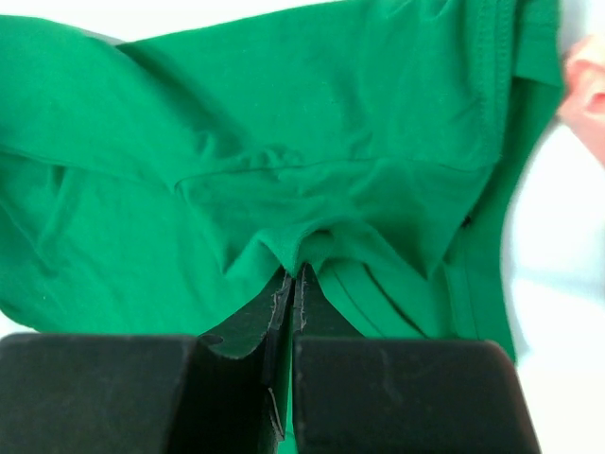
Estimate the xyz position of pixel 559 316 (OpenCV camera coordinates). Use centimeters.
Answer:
(11.8, 4.3, 17.4)

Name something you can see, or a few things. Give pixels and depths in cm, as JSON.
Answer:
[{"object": "salmon pink t-shirt", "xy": [586, 85], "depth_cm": 13.6}]

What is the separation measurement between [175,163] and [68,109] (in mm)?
106

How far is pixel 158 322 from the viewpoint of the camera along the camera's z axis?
30.5 cm

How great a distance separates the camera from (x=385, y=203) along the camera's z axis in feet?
0.633

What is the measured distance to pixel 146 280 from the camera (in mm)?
300

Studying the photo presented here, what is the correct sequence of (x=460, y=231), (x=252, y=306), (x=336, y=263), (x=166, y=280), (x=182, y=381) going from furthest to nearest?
1. (x=166, y=280)
2. (x=336, y=263)
3. (x=460, y=231)
4. (x=252, y=306)
5. (x=182, y=381)

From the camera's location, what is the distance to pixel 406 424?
2.9 centimetres

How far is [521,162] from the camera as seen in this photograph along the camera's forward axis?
0.540 ft

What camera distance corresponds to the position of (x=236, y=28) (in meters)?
0.214

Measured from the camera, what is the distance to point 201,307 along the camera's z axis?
27.7 centimetres

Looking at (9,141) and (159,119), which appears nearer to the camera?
(159,119)

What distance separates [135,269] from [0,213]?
20.7 centimetres

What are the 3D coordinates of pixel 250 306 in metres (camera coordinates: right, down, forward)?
(-0.015, 0.021, 0.097)

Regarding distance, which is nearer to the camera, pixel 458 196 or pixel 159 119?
pixel 458 196

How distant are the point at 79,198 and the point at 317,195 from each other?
222 millimetres

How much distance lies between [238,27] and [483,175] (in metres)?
0.158

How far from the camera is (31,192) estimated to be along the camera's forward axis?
0.347m
